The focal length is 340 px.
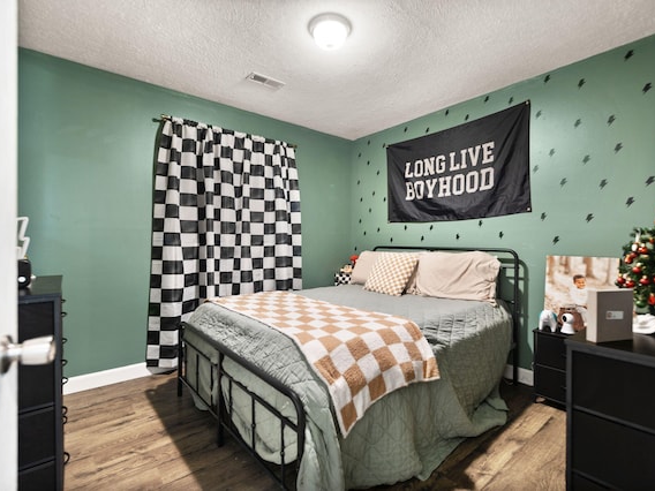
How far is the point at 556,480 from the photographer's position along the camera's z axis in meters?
1.54

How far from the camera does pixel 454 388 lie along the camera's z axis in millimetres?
1870

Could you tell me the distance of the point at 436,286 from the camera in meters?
2.73

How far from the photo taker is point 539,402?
2.29m

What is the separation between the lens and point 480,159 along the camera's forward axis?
2.95 m

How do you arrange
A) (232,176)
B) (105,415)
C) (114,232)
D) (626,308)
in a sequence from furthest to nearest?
(232,176) → (114,232) → (105,415) → (626,308)

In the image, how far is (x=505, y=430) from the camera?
196 cm

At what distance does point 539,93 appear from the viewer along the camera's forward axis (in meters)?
2.59

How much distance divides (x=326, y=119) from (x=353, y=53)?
1.27 meters

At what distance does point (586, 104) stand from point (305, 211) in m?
2.69

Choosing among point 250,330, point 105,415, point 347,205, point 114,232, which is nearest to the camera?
point 250,330

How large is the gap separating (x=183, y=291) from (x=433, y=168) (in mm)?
2578

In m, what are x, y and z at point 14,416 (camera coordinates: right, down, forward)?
(-0.55, 0.30, 0.61)

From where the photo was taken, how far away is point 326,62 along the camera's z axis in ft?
8.03

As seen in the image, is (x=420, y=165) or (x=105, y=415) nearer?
(x=105, y=415)

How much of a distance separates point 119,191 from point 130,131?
0.50 m

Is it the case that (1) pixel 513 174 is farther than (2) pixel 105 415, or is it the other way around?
(1) pixel 513 174

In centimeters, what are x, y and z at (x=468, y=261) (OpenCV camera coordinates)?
(114, 13, 267)

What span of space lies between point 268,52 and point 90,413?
2.68 meters

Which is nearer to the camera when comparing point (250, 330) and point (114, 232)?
point (250, 330)

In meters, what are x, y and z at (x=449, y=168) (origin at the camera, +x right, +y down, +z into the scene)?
(1.17, -0.73, 3.18)

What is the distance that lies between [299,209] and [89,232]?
6.12 feet

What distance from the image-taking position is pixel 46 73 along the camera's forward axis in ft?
8.05
